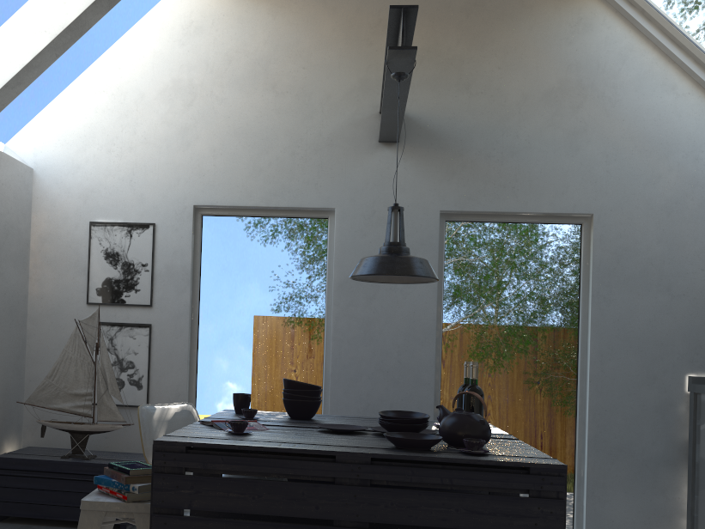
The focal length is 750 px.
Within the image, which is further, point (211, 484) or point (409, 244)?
point (409, 244)

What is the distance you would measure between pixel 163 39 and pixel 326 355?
8.13ft

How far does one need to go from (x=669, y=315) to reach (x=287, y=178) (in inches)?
104

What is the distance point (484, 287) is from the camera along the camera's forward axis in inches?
204

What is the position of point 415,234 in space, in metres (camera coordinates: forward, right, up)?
(5.14, 0.42, 0.19)

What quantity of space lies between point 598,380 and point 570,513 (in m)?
0.90

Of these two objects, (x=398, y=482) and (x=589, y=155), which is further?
(x=589, y=155)

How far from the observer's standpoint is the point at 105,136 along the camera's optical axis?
206 inches

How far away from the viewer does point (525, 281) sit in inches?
204

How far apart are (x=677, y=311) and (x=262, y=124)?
9.75 ft

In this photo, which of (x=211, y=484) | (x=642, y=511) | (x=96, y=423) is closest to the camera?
(x=211, y=484)

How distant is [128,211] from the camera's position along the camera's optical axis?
17.0 ft

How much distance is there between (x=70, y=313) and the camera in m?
5.09

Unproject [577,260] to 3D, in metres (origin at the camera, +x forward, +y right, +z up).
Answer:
(5.19, 1.48, 0.01)

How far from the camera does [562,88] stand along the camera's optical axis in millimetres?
5248

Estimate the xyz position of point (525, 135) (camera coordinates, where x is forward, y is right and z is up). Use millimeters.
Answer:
(5214, 1138, 838)

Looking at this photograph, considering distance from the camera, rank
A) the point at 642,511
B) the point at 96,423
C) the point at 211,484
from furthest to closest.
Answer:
the point at 642,511 → the point at 96,423 → the point at 211,484

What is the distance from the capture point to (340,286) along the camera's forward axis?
511cm

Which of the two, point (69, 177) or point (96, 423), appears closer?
point (96, 423)

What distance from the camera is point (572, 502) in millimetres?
5007

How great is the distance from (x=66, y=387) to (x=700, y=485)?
400 cm

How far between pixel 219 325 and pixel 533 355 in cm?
213

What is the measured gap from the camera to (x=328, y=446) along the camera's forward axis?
283 cm
